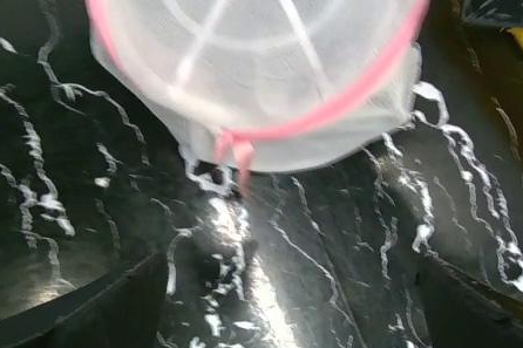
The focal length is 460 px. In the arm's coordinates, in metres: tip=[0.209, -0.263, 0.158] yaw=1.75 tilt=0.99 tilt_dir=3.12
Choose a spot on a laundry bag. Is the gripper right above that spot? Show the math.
Laundry bag: pixel (263, 39)
Where the gripper would land: (225, 260)
Gap right in the image ~ -0.001 m
Gap up in the image ~ 0.102 m
Image right, in the arm's axes = (cos(yaw), sin(yaw)) = (cos(1.75), sin(1.75)) = (-0.178, 0.984)
Image up, in the arm's axes = (-sin(yaw), cos(yaw)) = (-0.984, -0.178)
Move = gap right * image right + gap up * image up = -0.001 * (-0.178, 0.984) + 0.102 * (-0.984, -0.178) = (-0.100, -0.019) m
Goal = tip + move = (0.209, -0.263) + (-0.100, -0.019) = (0.109, -0.282) m
Distance to move = sqrt((-0.100)**2 + (-0.019)**2) = 0.102 m
Lined up (within 0.02 m)? 0.102 >= 0.02, so no
